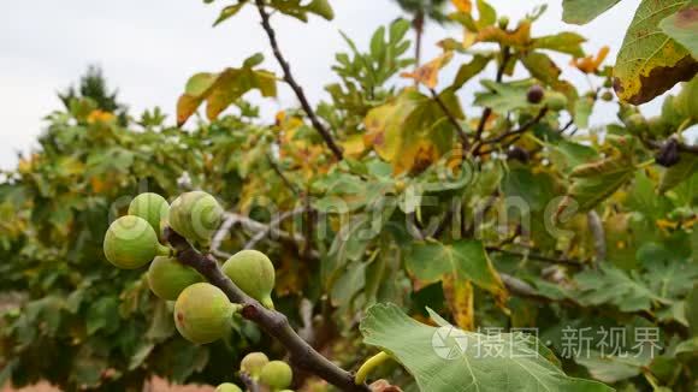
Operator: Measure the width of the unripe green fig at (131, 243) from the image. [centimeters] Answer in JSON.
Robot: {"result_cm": 4.0}
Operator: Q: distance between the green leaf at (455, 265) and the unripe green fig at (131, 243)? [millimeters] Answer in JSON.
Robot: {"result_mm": 557}
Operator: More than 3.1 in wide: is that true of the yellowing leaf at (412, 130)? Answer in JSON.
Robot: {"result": true}
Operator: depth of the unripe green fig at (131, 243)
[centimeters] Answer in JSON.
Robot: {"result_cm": 77.7}
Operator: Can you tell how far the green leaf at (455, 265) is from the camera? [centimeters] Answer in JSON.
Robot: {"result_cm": 124.6}
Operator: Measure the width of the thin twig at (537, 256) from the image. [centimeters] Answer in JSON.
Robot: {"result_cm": 1.0}
